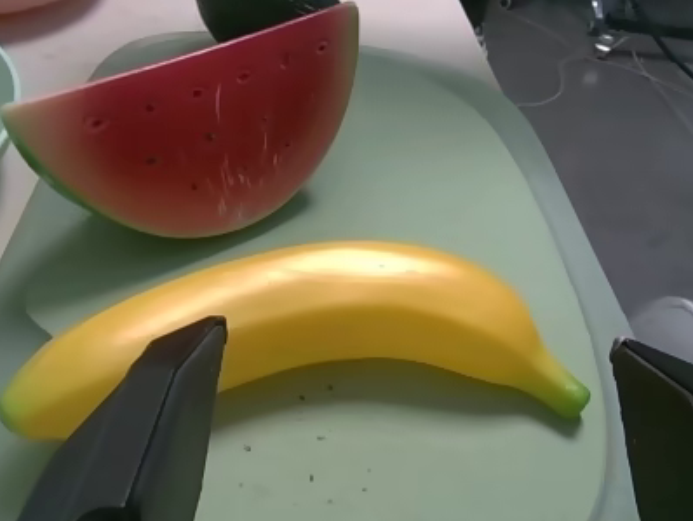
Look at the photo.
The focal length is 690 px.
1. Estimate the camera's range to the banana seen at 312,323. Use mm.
195 mm
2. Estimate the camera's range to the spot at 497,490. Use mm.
186 mm
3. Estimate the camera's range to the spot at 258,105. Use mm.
243 mm
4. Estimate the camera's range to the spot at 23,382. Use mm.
165 mm
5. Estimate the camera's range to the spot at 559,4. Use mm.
2691 mm
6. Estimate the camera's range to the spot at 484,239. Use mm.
275 mm
